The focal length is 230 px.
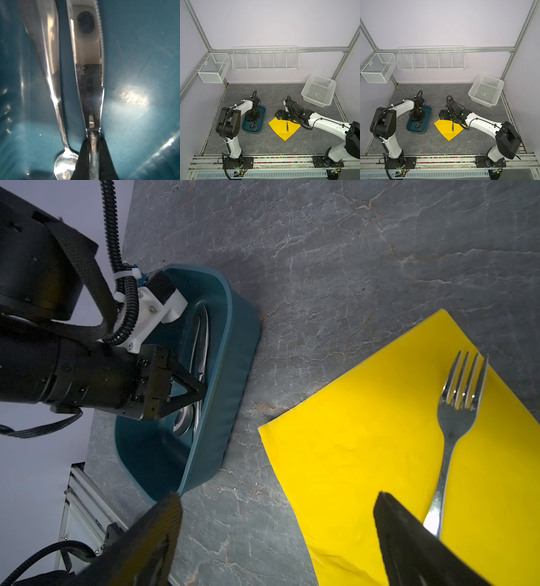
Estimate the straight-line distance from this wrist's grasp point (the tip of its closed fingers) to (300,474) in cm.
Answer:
13.9

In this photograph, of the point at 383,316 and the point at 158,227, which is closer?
the point at 383,316

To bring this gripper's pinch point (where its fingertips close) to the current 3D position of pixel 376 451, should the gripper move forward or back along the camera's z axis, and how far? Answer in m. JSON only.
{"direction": "forward", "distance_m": 0.097}

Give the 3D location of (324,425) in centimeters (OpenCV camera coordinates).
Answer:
(5.3, 3.7, 21.9)

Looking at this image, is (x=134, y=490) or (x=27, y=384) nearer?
(x=27, y=384)

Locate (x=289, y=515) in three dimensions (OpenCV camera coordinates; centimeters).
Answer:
(2.1, 12.6, 23.6)

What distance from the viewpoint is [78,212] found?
1.506 feet

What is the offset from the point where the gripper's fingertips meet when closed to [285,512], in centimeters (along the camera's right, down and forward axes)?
(1.5, 7.7, 14.4)

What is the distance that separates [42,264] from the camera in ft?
0.477

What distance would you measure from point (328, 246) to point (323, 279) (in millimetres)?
33

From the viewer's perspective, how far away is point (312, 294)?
9.37 inches

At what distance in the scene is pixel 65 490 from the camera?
1.820 ft

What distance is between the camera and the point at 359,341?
0.683 ft

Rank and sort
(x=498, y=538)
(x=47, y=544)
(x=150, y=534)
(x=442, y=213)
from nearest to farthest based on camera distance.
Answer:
(x=150, y=534), (x=498, y=538), (x=442, y=213), (x=47, y=544)

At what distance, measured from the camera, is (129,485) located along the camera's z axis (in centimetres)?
41.6

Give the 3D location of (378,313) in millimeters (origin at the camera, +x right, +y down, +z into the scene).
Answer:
(98, -59, 200)

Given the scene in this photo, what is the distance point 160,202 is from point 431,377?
1.729 ft

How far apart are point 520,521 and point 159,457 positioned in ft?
1.195

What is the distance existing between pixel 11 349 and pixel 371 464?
10.73 inches

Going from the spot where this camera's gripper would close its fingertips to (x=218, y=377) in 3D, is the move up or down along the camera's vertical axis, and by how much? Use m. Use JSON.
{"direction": "up", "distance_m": 0.052}

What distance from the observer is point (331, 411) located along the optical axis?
8.51 inches

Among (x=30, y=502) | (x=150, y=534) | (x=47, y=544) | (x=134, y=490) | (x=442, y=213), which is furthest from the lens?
(x=47, y=544)

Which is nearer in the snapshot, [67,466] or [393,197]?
[393,197]

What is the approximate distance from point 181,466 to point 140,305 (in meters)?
0.199

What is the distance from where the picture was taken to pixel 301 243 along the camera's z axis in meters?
0.249

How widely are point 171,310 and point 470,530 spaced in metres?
0.319

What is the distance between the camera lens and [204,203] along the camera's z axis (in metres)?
0.352
